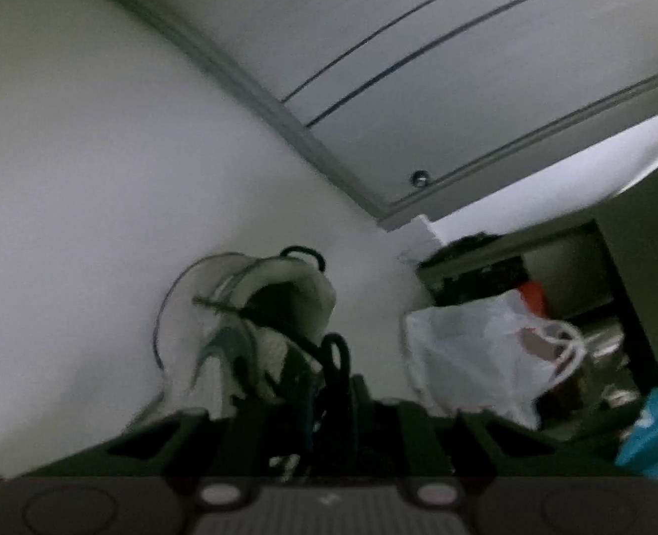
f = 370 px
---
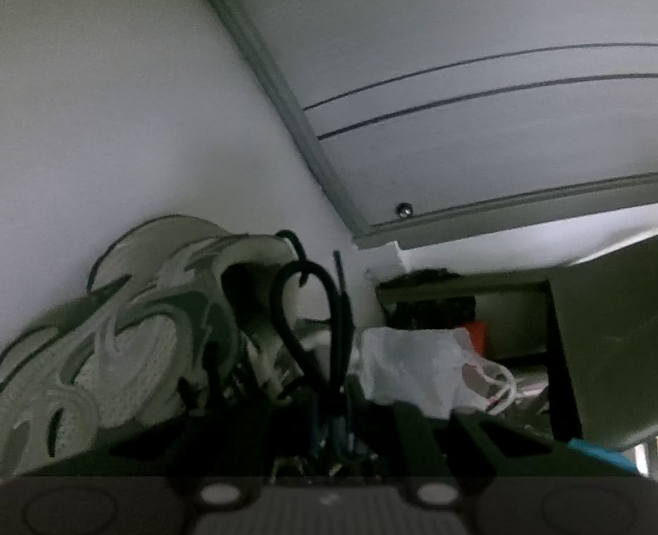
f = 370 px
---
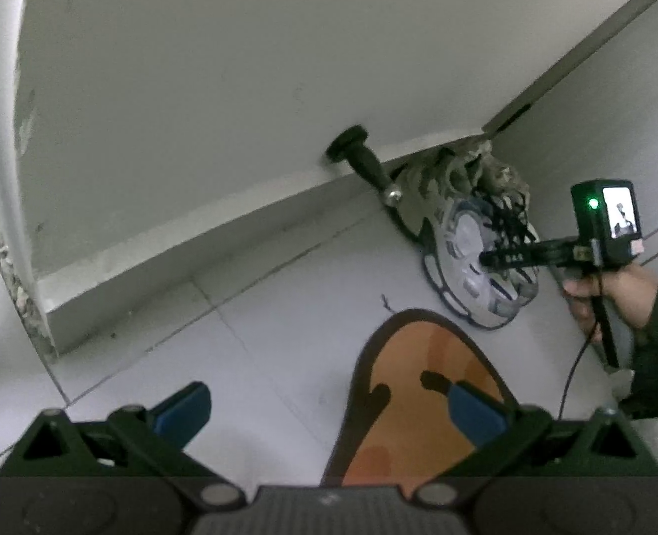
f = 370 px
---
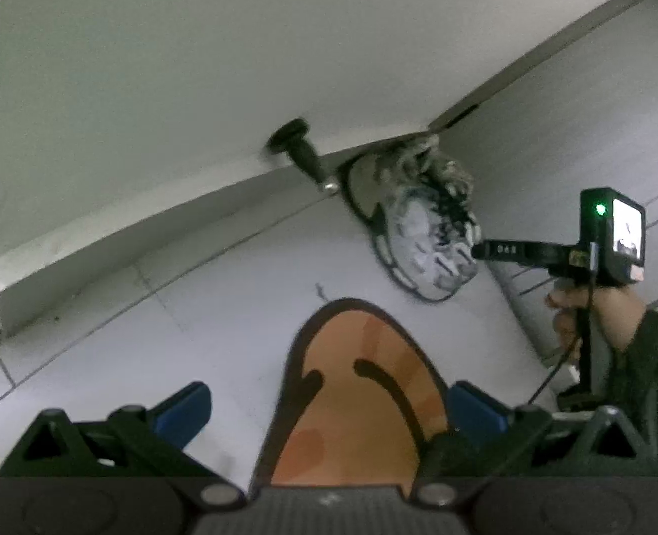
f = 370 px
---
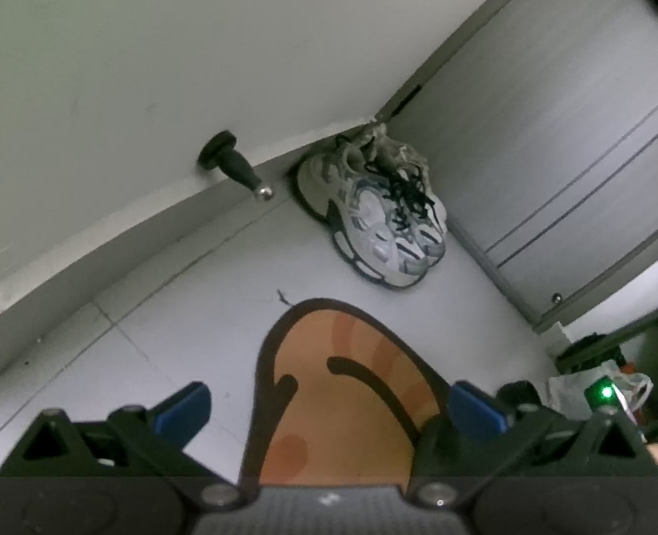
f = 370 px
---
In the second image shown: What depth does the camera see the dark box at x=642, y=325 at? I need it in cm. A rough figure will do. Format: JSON {"estimate_cm": 49}
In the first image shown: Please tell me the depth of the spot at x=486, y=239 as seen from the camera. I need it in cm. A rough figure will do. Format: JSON {"estimate_cm": 68}
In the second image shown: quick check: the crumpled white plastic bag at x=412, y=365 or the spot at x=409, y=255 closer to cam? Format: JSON {"estimate": "crumpled white plastic bag at x=412, y=365"}
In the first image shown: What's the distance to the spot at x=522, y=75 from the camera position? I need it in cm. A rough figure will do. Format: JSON {"estimate_cm": 44}
